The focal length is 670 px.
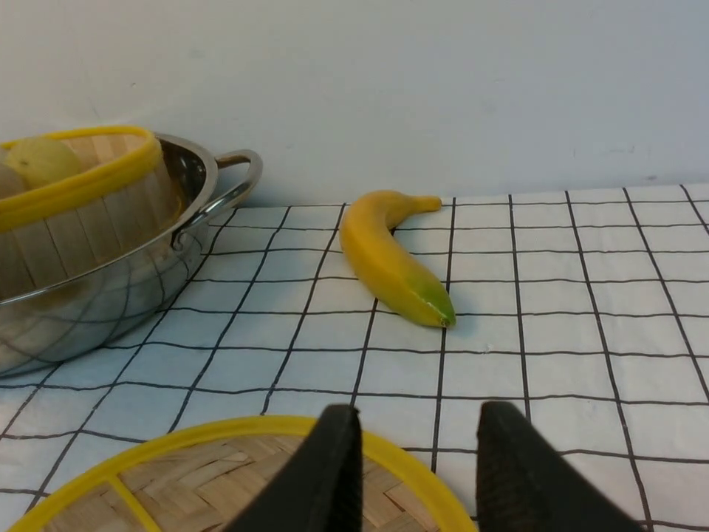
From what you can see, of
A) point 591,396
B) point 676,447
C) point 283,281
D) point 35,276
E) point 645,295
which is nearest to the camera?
point 676,447

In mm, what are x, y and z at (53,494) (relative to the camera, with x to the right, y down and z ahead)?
(-139, 106, 318)

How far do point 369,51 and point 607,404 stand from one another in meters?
0.323

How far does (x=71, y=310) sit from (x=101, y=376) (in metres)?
0.048

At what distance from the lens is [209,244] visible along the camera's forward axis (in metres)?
0.553

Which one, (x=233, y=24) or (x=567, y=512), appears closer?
(x=567, y=512)

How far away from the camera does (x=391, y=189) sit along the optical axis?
592 millimetres

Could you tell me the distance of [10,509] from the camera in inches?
13.41

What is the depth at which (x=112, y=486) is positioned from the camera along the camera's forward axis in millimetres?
319

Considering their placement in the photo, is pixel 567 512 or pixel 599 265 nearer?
pixel 567 512

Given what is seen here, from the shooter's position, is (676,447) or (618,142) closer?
(676,447)

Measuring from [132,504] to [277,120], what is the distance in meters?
0.351

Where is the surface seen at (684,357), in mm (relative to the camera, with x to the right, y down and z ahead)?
(191, 53, 377)

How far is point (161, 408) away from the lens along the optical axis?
1.279 ft

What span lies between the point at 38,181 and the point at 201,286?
0.127 m

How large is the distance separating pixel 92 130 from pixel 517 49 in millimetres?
334

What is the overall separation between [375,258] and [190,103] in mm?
232

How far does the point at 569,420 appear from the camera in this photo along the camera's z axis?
346 mm

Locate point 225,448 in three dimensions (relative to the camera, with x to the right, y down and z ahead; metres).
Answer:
(-0.063, 0.089, 0.330)

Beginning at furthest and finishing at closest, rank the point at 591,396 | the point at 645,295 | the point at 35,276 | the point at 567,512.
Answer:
the point at 645,295
the point at 35,276
the point at 591,396
the point at 567,512

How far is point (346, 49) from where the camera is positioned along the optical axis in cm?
52.9

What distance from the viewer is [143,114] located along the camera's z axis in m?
0.579

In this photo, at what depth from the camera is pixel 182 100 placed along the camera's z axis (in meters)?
0.568
